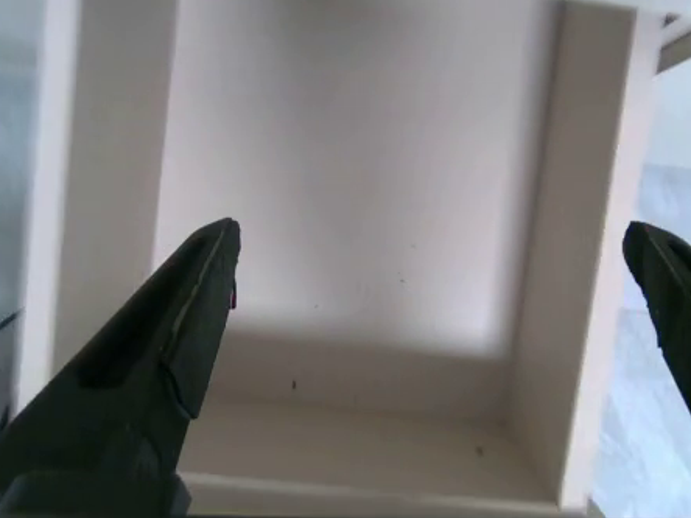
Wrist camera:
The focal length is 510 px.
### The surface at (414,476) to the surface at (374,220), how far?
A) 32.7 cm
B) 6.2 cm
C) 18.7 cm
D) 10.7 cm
C

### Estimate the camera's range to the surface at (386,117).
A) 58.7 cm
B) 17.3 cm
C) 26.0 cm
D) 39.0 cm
D

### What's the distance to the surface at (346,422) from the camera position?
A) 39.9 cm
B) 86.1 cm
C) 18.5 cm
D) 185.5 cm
A

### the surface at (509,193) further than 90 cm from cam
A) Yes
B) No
B

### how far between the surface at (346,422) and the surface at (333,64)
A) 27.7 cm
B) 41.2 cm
A

